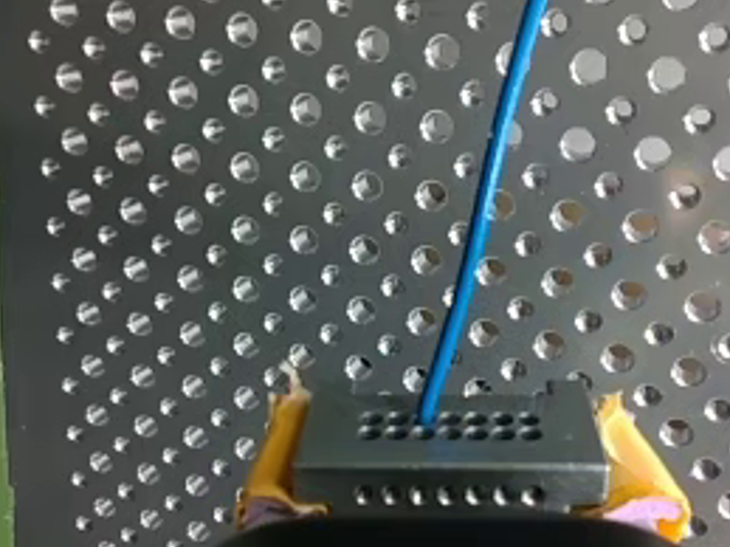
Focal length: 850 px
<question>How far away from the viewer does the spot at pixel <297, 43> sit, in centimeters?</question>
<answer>I'd estimate 24.8 cm.</answer>
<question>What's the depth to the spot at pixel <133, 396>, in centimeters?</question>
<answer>Its depth is about 31.0 cm.</answer>
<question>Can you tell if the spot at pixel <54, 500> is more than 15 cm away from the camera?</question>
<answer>yes</answer>
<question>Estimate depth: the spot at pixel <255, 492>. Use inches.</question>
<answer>Depth: 4.8 in.</answer>
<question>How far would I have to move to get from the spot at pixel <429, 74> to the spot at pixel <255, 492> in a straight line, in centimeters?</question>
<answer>That's roughly 14.8 cm.</answer>
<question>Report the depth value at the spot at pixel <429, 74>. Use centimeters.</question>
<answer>Close to 23.7 cm.</answer>
